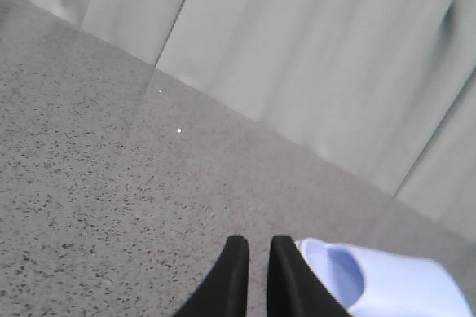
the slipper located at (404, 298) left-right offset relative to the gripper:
right: 10 centimetres
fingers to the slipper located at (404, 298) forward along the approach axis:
13 centimetres
